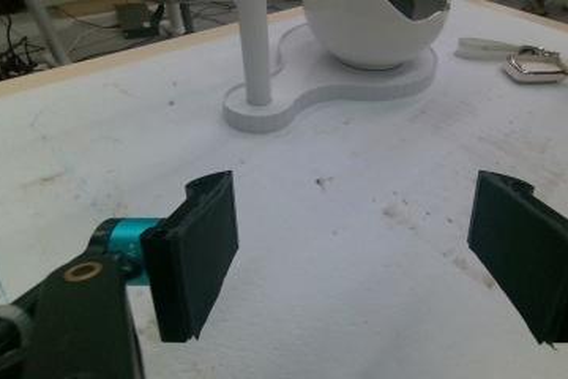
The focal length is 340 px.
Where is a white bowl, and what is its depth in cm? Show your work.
Pixel: (363, 30)
Opposite edges: (314, 34), (436, 34)
Span in pixels = 436 - 314 = 122 px
Real span ~ 10.8 cm
Depth = focal length * real span / span in pixels = 340 * 10.8 / 122 = 30.1 cm
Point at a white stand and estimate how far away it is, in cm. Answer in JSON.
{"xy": [314, 81], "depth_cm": 30.9}
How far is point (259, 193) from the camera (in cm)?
22.5
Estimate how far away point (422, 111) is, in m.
0.31
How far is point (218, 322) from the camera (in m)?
0.16
